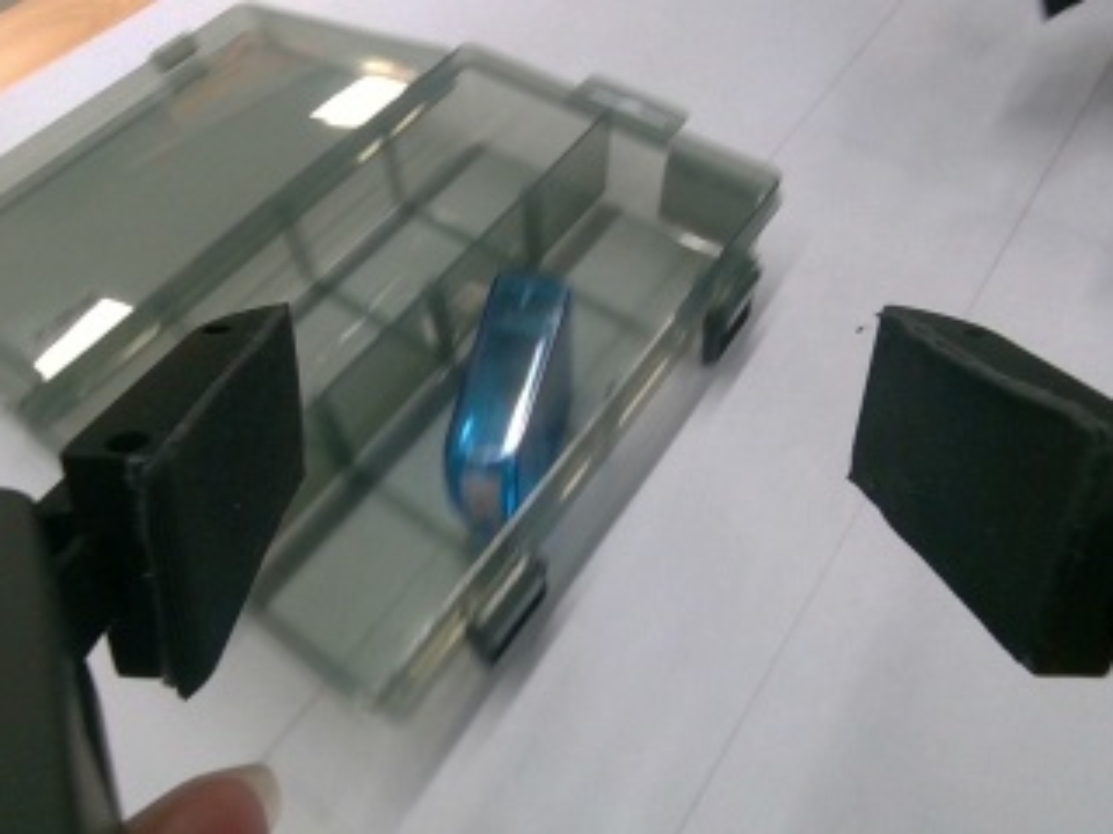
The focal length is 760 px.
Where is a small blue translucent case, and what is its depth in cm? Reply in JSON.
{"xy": [509, 422], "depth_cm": 18.5}
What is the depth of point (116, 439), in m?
0.073
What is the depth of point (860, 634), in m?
0.204
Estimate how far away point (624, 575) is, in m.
0.214
